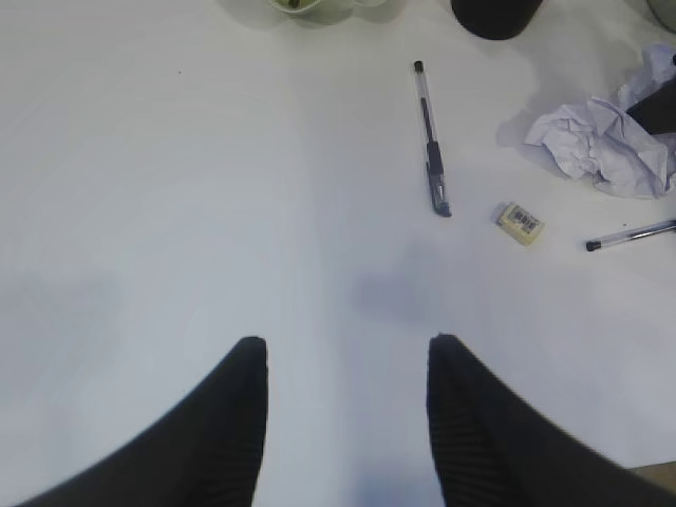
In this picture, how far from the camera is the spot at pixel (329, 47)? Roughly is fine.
Approximately 47 centimetres.
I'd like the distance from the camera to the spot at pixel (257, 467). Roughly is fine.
Approximately 11 centimetres.
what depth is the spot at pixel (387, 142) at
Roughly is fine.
Approximately 44 centimetres.
